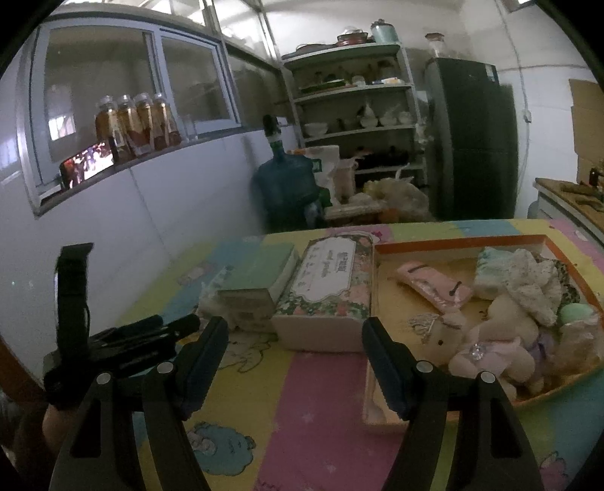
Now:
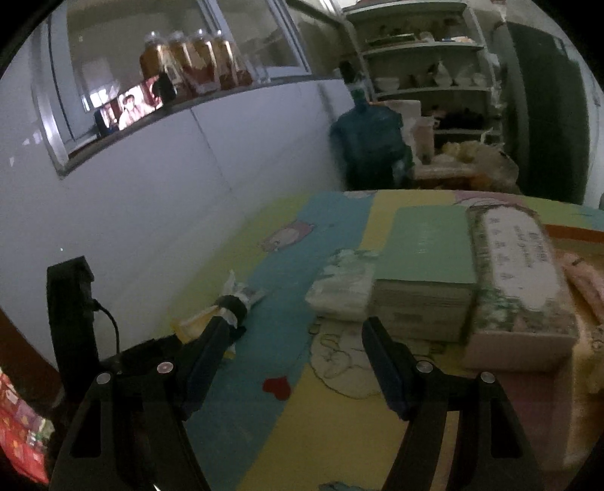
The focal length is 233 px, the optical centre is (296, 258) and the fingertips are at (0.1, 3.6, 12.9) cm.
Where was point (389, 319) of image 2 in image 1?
[237, 318]
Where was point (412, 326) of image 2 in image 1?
[251, 322]
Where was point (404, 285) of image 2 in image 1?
[235, 293]
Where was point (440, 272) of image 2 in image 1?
[252, 283]
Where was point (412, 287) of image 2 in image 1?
[239, 294]
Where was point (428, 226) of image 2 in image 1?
[259, 257]
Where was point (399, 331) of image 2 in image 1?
[245, 326]
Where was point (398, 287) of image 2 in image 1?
[232, 294]
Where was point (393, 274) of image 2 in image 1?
[229, 286]
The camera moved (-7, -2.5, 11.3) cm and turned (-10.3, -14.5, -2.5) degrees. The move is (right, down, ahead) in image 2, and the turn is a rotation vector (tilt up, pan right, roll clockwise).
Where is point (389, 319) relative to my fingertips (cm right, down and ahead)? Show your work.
Match in image 1: (237, 318)
Lens distortion: too large to triangulate
Depth: about 15.3 cm
Right of the camera: about 6.6 cm
Down from the camera: about 4.4 cm
From the fingertips = (right, down, depth) - fingertips = (6.6, 4.4, 15.3) - (0.1, 3.6, 12.9) = (6.5, 0.8, 2.4) cm
Would closing now pinch that exact spot? no
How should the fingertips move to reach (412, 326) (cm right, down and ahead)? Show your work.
Match in image 1: (251, 322)
Lens distortion: too large to triangulate
Depth: about 14.6 cm
Right of the camera: about 8.2 cm
Down from the camera: about 4.9 cm
From the fingertips = (right, down, depth) - fingertips = (8.2, 4.9, 14.6) - (0.1, 3.6, 12.9) = (8.1, 1.3, 1.7) cm
Would closing now pinch that exact spot? no
